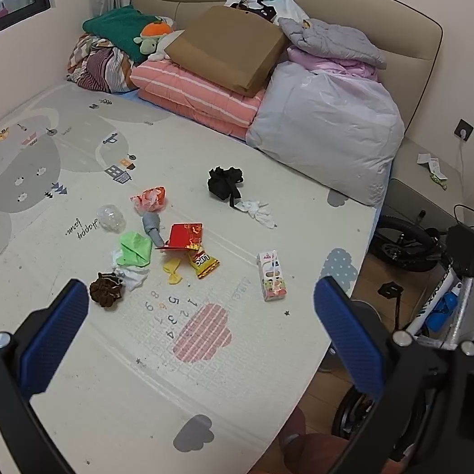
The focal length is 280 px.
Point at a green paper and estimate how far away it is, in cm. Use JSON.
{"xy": [136, 248], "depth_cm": 71.7}
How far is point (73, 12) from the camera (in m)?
1.22
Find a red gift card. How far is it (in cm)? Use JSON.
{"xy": [187, 235], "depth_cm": 73.7}
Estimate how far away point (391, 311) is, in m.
1.04
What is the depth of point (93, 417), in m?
0.46
